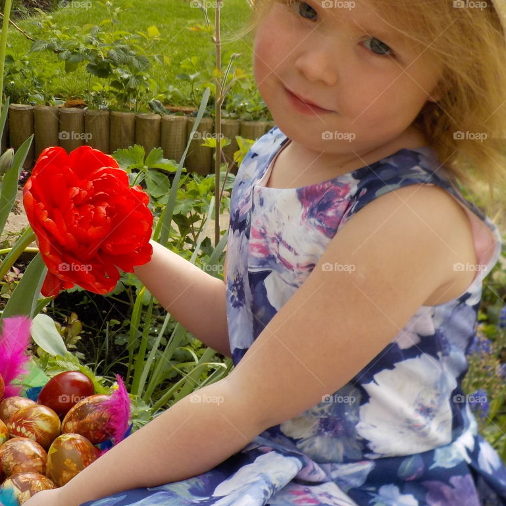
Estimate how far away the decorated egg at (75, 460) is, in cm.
96.1
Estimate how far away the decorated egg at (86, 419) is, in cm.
102.1
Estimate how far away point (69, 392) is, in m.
1.10
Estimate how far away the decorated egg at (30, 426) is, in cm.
102.2
